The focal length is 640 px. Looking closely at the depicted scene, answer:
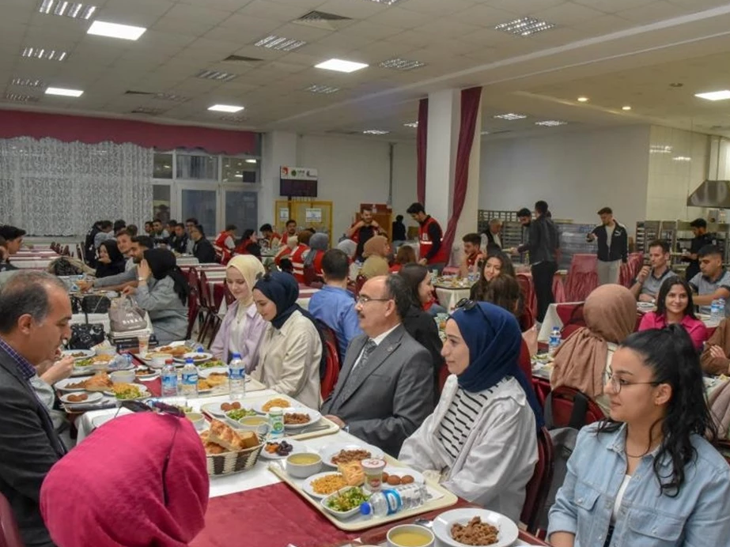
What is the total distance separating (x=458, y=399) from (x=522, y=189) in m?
14.0

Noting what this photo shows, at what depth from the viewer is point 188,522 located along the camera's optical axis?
120 centimetres

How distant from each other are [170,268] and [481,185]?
41.4 ft

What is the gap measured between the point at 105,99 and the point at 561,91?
26.7 ft

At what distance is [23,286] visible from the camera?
7.09 ft

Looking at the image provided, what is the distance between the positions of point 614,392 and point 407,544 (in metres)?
0.72

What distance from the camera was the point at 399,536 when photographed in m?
1.72

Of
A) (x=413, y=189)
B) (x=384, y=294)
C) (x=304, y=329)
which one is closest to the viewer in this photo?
(x=384, y=294)

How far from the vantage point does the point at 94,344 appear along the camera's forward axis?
4.33m

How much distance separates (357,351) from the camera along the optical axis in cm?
314

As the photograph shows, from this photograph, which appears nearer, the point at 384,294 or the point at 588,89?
the point at 384,294

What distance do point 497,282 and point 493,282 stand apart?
0.09 feet

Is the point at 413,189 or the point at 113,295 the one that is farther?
the point at 413,189

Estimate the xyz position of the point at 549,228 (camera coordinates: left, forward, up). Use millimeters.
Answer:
(-2659, 9155, 656)

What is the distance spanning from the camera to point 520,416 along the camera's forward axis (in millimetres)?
2152

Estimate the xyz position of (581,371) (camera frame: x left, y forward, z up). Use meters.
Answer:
(-1.12, 3.25, -0.50)

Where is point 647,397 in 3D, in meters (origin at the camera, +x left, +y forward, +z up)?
(-0.80, 1.76, -0.35)

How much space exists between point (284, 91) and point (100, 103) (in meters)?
4.06

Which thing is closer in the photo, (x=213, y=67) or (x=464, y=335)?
(x=464, y=335)

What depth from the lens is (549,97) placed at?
10.9 m

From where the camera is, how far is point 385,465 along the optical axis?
2.16m

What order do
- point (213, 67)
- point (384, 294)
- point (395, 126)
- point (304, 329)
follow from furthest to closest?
1. point (395, 126)
2. point (213, 67)
3. point (304, 329)
4. point (384, 294)

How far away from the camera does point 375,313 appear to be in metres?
2.98
